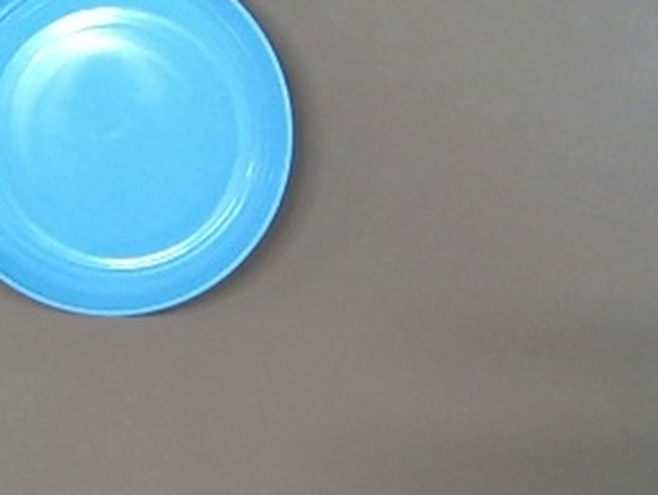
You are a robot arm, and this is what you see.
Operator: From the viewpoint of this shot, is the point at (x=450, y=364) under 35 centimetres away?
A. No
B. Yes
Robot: A
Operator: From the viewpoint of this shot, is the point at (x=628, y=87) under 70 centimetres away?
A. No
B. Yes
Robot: B
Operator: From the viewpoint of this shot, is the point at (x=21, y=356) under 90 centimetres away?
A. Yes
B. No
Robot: A
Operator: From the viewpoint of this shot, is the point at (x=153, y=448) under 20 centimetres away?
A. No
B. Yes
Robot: A
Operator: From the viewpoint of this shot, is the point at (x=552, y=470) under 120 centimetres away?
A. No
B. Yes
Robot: B
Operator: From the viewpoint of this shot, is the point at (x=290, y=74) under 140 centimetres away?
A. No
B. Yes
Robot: B
